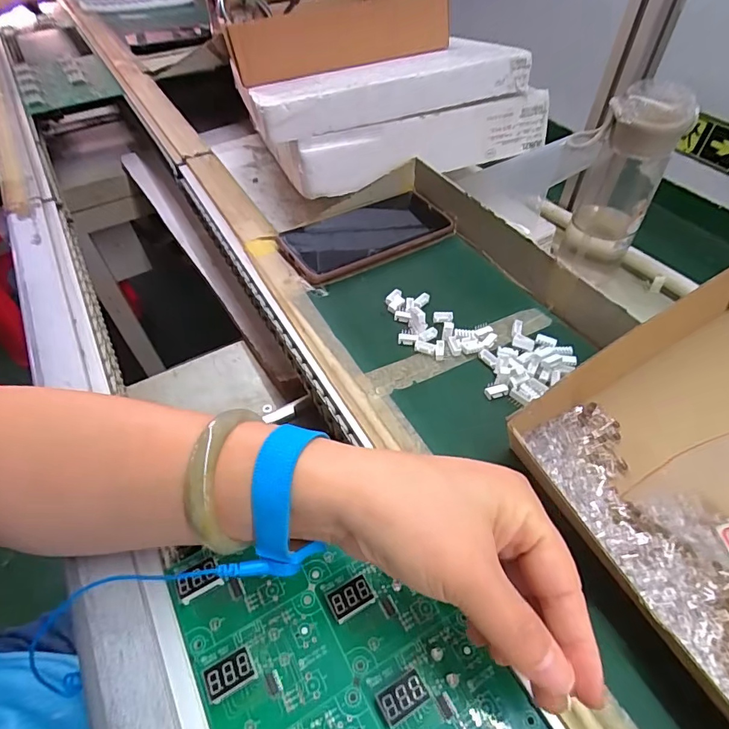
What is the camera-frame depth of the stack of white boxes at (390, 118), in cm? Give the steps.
Edge pixels: (256, 131), (548, 94)
True span across the view ≈ 31.0 cm
Span in pixels = sqrt((548 - 256)^2 + (131 - 94)^2) = 294 px
Focal length ≈ 470 px
Depth = focal length * true span / span in pixels = 470 * 31.0 / 294 = 49.6 cm
